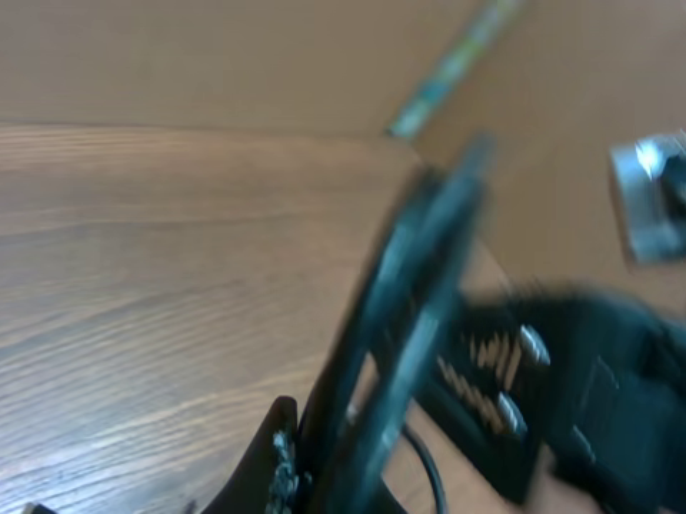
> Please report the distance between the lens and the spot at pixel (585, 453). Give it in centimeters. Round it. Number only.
13
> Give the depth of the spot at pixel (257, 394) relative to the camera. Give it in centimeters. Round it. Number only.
47
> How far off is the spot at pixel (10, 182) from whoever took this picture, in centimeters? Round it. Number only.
47
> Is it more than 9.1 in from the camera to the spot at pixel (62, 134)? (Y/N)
Y.
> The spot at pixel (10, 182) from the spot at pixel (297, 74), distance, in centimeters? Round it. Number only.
40
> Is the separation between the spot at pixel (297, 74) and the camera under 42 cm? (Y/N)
N.
